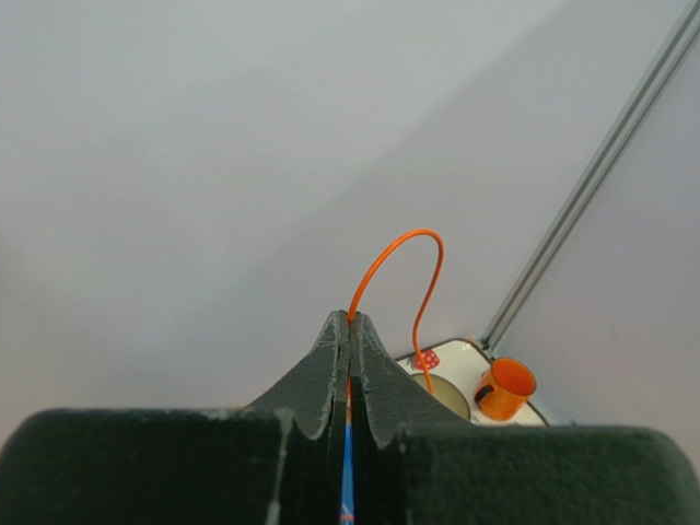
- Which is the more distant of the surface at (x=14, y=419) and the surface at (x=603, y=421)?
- the surface at (x=603, y=421)
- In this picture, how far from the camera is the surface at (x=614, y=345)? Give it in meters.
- ~0.848 m
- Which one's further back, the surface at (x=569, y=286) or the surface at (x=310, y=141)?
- the surface at (x=569, y=286)
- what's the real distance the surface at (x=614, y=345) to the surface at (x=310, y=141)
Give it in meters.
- ~0.682 m
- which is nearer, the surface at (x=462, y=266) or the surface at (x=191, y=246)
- the surface at (x=191, y=246)
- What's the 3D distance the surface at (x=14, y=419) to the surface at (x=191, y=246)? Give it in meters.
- ~0.299 m
